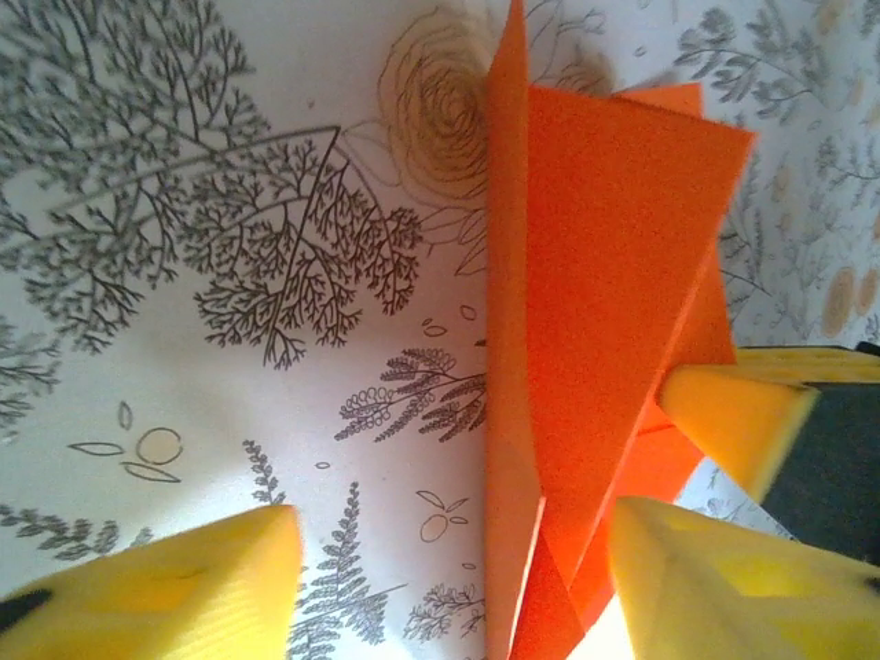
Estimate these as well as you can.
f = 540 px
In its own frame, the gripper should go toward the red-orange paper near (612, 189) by one inch right and two inches up.
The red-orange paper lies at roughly four inches from the camera.
